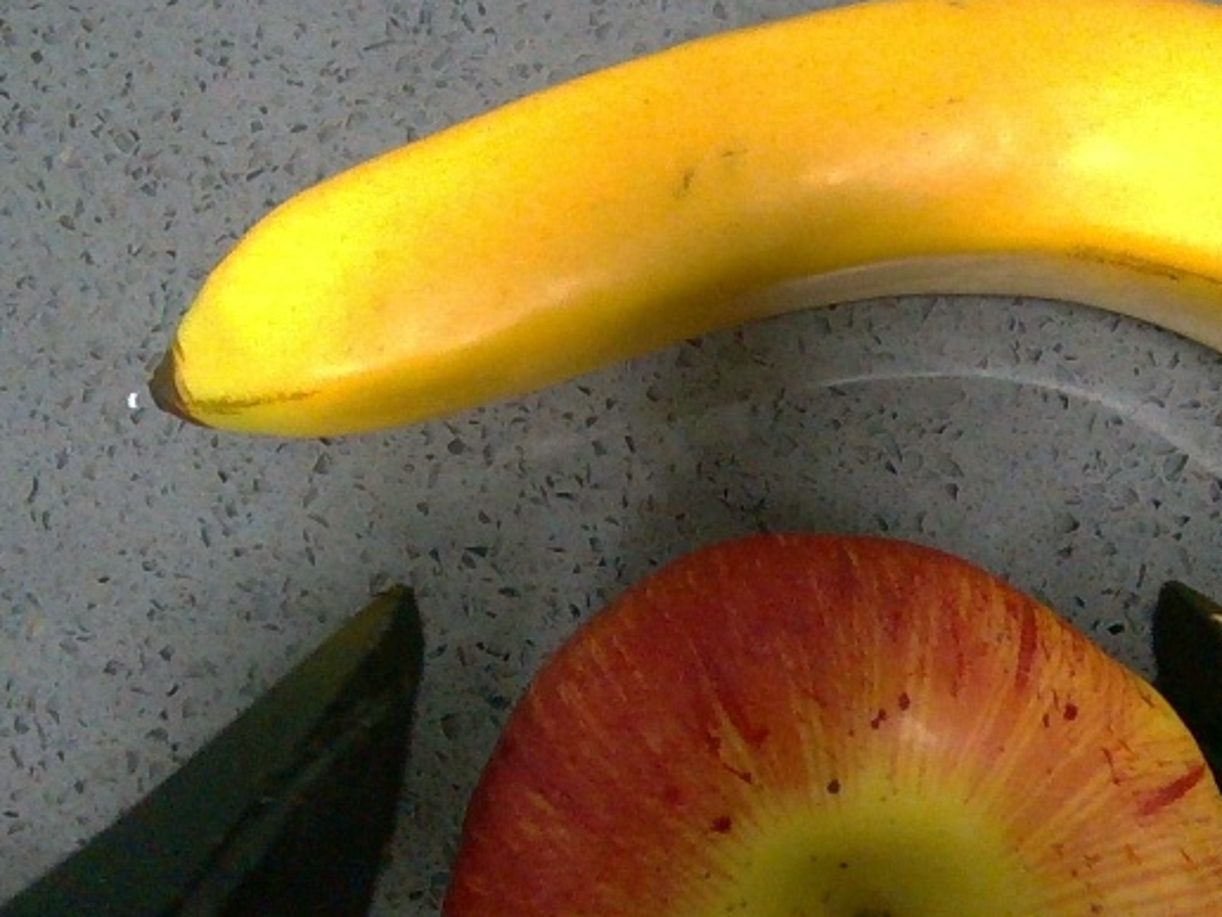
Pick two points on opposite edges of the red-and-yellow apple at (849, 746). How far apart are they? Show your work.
Actual size ~ 5.4 cm
Opposite edges: (498, 746), (1194, 746)
Size in pixels = 1194 - 498 = 696 px
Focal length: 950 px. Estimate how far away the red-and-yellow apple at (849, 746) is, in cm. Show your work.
Depth = focal length * actual size / size in pixels = 950 * 5.4 / 696 = 7.4 cm
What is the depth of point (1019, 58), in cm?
10.7
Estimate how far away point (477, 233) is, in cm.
11.1
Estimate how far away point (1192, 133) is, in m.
0.104
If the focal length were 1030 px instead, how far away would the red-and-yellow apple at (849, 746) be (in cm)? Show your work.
Depth = focal length * actual size / size in pixels = 1030 * 5.4 / 696 = 8.0 cm
